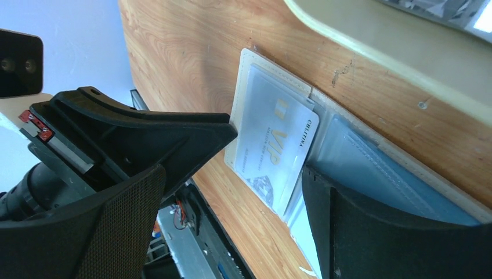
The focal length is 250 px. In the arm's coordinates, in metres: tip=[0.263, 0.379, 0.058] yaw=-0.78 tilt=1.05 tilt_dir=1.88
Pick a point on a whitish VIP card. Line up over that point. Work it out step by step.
Whitish VIP card: at (279, 123)
Going straight down, the gripper lands at: (276, 156)
Error right in the picture: about 0.002 m
Error up in the picture: about 0.023 m
Picture right, in the arm's axes = (cos(yaw), sin(yaw)) = (cos(-0.78), sin(-0.78)) = (0.711, -0.703)
Picture up, in the arm's axes = (-sin(yaw), cos(yaw)) = (0.703, 0.711)
Move = error right * picture right + error up * picture up = 0.002 * (0.711, -0.703) + 0.023 * (0.703, 0.711) = (0.018, 0.015) m
Target = tip + move = (0.263, 0.379) + (0.018, 0.015) = (0.281, 0.394) m
Distance to move = sqrt(0.018^2 + 0.015^2) = 0.023 m
Lined up to begin with (within 0.02 m)? 0.023 >= 0.02, so no
